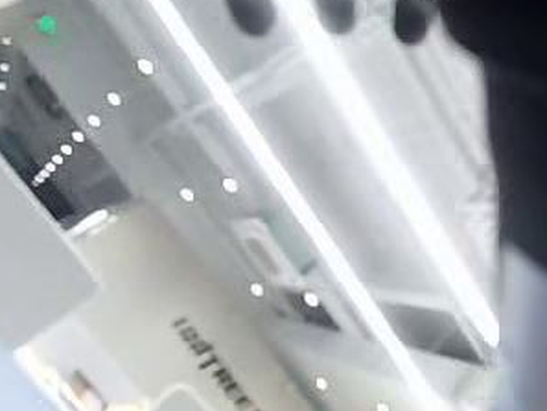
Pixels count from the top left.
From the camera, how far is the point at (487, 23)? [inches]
Roughly 1.9 inches.
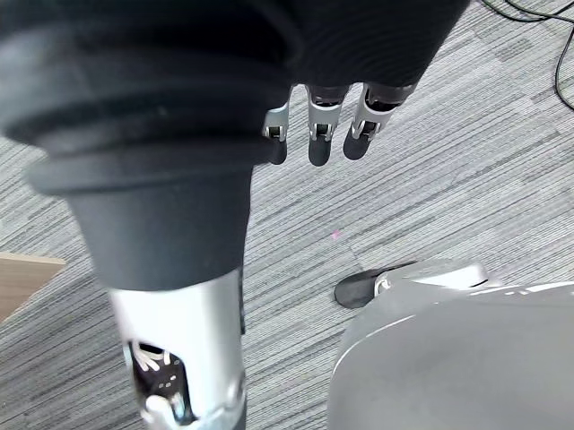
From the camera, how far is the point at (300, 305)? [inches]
Roughly 23.8 inches.
